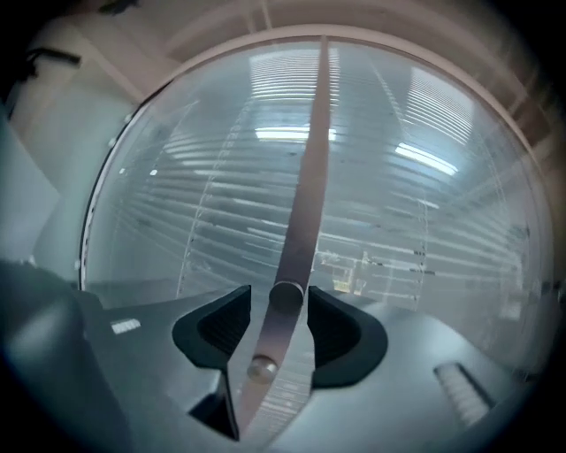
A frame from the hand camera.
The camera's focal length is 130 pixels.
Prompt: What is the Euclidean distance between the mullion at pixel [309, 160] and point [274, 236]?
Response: Approximately 0.102 meters.

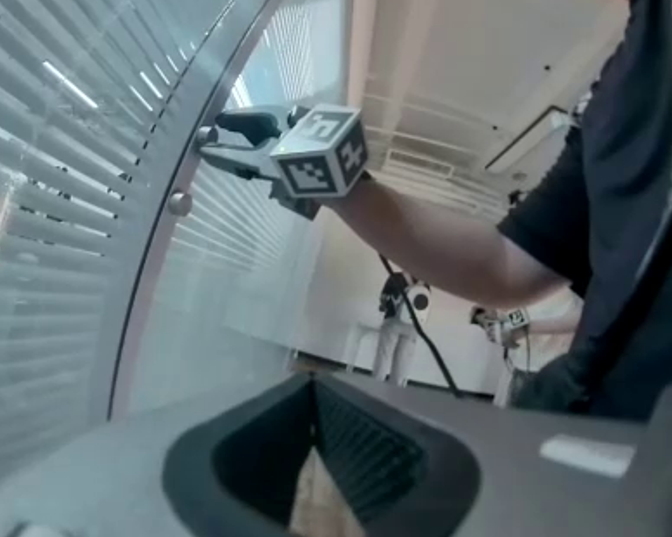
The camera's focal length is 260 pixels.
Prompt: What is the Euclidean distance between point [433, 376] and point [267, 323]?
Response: Approximately 3.018 meters.

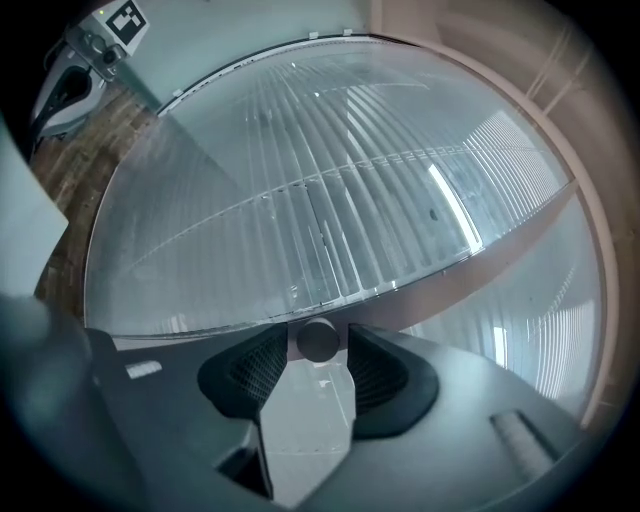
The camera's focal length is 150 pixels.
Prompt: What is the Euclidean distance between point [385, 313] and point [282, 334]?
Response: Approximately 0.078 meters.

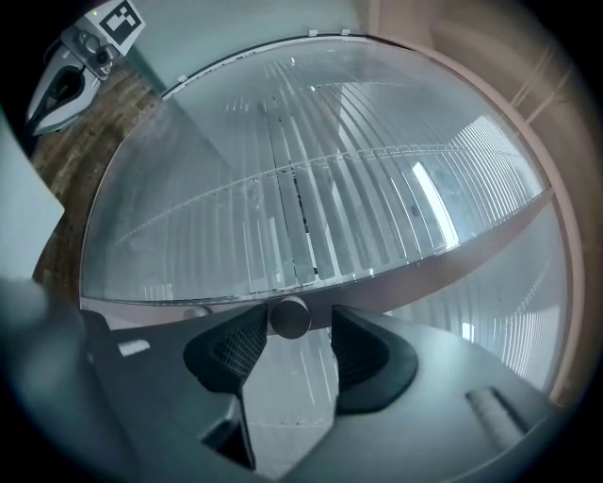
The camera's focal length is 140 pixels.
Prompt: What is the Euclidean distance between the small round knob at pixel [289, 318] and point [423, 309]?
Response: Approximately 0.123 meters.

